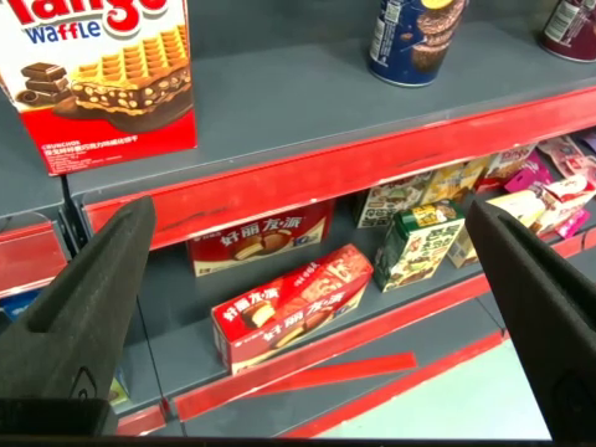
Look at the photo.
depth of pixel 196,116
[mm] 275
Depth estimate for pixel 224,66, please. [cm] 31.4
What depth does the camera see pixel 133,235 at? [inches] 4.1
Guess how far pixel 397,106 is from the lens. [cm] 30.3
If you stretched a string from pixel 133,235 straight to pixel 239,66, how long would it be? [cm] 24.6
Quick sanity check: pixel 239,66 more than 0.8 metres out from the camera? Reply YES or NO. NO
